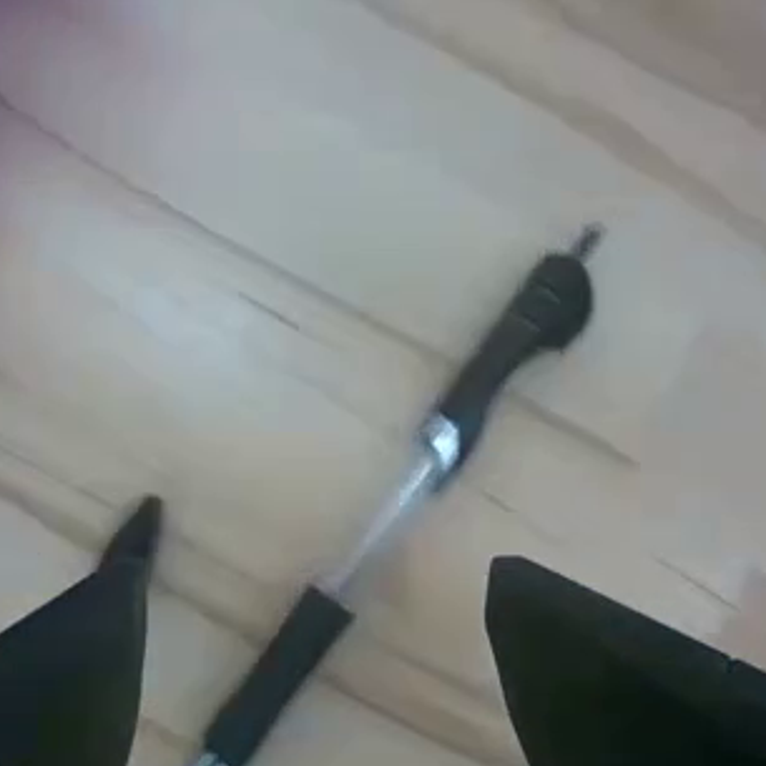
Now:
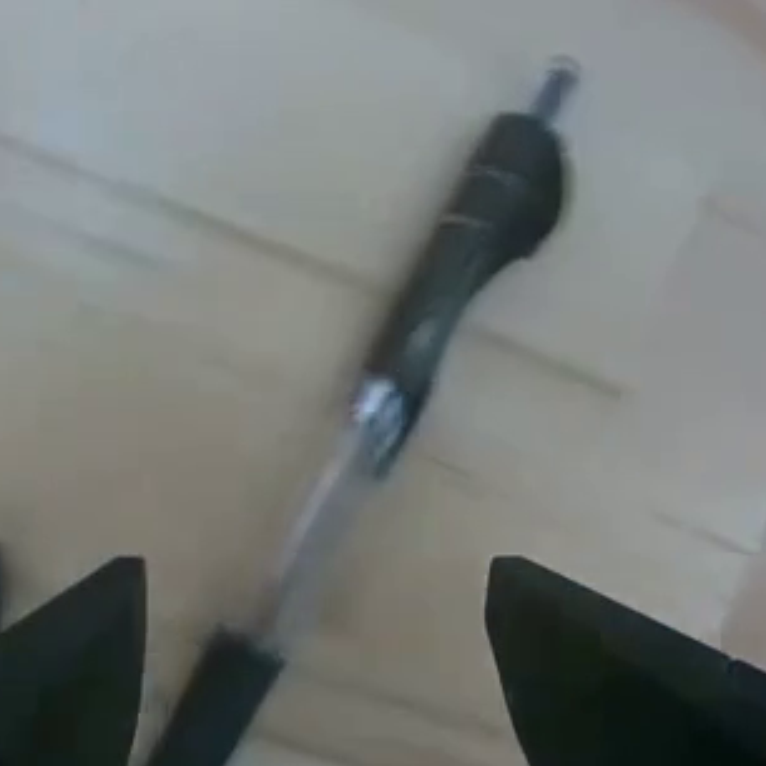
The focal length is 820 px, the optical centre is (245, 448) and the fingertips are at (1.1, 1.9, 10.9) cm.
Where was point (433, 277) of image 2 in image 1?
[490, 357]
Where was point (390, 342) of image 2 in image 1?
[455, 398]
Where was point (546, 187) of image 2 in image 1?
[576, 305]
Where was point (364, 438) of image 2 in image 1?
[432, 464]
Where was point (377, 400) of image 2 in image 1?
[443, 438]
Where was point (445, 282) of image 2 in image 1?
[499, 358]
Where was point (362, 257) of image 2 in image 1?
[441, 338]
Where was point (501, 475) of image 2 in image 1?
[532, 510]
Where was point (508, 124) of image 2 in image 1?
[552, 258]
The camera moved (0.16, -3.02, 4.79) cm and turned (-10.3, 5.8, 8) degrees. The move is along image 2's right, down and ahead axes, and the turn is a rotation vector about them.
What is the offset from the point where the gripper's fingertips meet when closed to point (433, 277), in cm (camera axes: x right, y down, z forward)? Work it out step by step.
Match in image 1: (490, 357)
Lens distortion: small
With the camera's turn undone = (490, 357) rotated by (10.3, -5.8, -8) degrees = (384, 179)
Parallax in y = 179 − 277 = -98 px
Pixels from centre = 179 − 448 = -269 px
Depth = (focal length × move down − pixels from centre × move ahead) ÷ parallax = (820 × (-3.02) − (-269) × 4.79) ÷ (-98) = (-2476.4 − (-1288.51)) ÷ (-98) = -1187.89 ÷ (-98) = 12.1 cm
Right of the camera = (x − centre x) × depth ÷ focal length = (433 − 245) × 12.1 ÷ 820 = 2.8 cm
Down from the camera = (y − centre y) × depth ÷ focal length = (277 − 448) × 12.1 ÷ 820 = -2.5 cm
Offset = (right, down, depth) − fingertips = (2.8, -2.5, 12.1) − (1.1, 1.9, 10.9) = (1.7, -4.4, 1.2) cm
Between the fingers? no
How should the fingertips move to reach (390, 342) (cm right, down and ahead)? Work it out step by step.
Match in image 1: (455, 398)
Lens distortion: small
With the camera's turn undone = (455, 398) rotated by (10.3, -5.8, -8) degrees = (354, 226)
Parallax in y = 226 − 342 = -116 px
Pixels from centre = 226 − 448 = -222 px
Depth = (focal length × move down − pixels from centre × move ahead) ÷ parallax = (820 × (-3.02) − (-222) × 4.79) ÷ (-116) = (-2476.4 − (-1063.38)) ÷ (-116) = -1413.02 ÷ (-116) = 12.2 cm
Right of the camera = (x − centre x) × depth ÷ focal length = (390 − 245) × 12.2 ÷ 820 = 2.2 cm
Down from the camera = (y − centre y) × depth ÷ focal length = (342 − 448) × 12.2 ÷ 820 = -1.6 cm
Offset = (right, down, depth) − fingertips = (2.2, -1.6, 12.2) − (1.1, 1.9, 10.9) = (1.1, -3.5, 1.3) cm
Between the fingers? no
